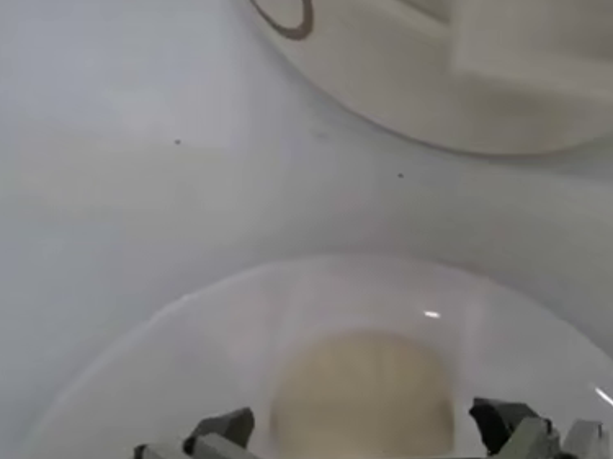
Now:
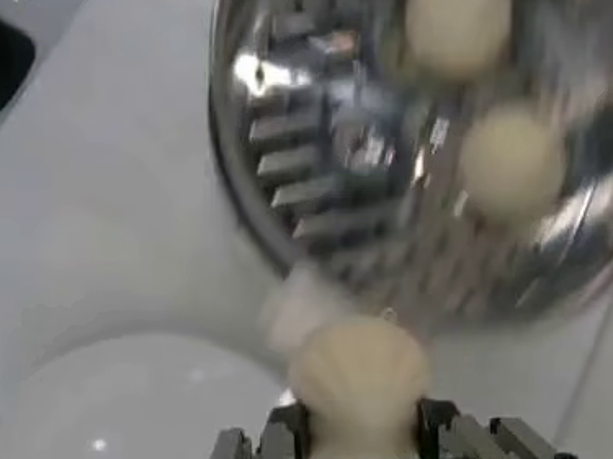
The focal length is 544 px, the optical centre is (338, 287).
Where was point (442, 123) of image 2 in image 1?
out of view
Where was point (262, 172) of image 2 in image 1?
out of view
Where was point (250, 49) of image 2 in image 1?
out of view
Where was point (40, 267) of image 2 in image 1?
[8, 236]
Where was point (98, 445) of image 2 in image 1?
out of view
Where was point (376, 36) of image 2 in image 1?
out of view
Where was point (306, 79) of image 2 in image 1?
out of view
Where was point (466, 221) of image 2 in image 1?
out of view
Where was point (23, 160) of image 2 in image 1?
out of view
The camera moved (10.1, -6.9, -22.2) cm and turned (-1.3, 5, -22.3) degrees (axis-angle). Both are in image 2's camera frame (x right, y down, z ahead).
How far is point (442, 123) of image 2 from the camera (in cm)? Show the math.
In image 1: out of view, so can't triangulate
Depth by eye ≈ 37.3 cm
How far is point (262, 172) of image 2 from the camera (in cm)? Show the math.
In image 1: out of view, so can't triangulate
Depth by eye ≈ 35.3 cm
